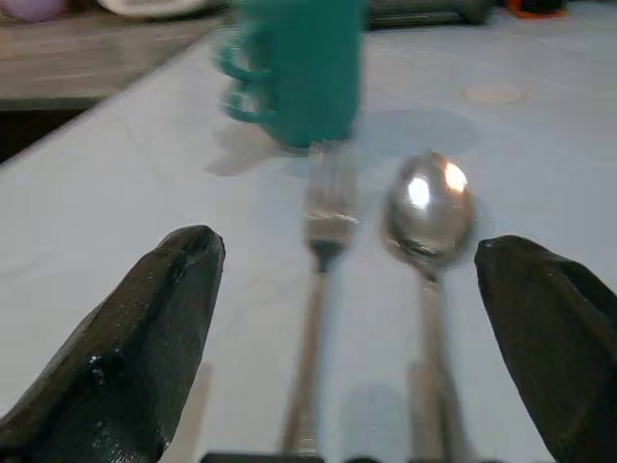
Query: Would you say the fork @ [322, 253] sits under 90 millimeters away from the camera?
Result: no
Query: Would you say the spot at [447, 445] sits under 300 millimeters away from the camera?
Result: yes
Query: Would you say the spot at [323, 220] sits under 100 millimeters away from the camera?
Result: no
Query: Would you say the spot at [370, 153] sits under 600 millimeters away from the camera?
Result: yes
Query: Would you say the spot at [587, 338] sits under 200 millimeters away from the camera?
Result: yes
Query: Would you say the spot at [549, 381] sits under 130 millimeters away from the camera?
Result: yes
